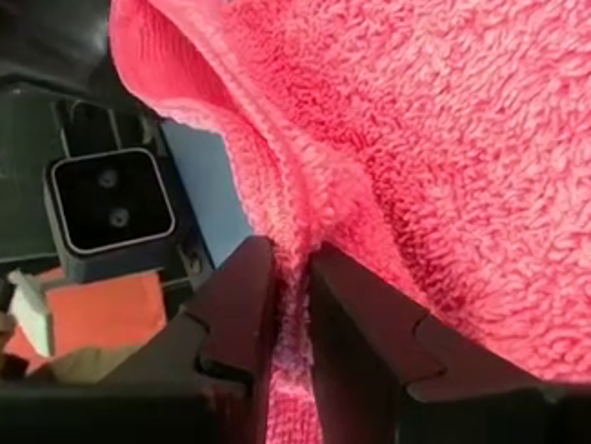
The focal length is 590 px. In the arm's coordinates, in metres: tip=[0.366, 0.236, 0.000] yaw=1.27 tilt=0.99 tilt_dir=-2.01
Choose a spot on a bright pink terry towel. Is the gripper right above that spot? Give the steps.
Bright pink terry towel: at (491, 71)
Where the gripper would land: (289, 260)
Gap right in the picture ~ 0.011 m
Gap up in the picture ~ 0.034 m
Picture right, in the arm's axes = (cos(yaw), sin(yaw)) = (cos(1.27), sin(1.27)) = (0.296, 0.955)
Picture up, in the arm's axes = (-sin(yaw), cos(yaw)) = (-0.955, 0.296)
Move = gap right * picture right + gap up * picture up = 0.011 * (0.296, 0.955) + 0.034 * (-0.955, 0.296) = (-0.029, 0.021) m
New position = tip + move = (0.366, 0.236) + (-0.029, 0.021) = (0.337, 0.257) m
Distance to move = sqrt((-0.029)**2 + 0.021**2) = 0.036 m
Lined up (within 0.02 m)? 0.036 >= 0.02, so no
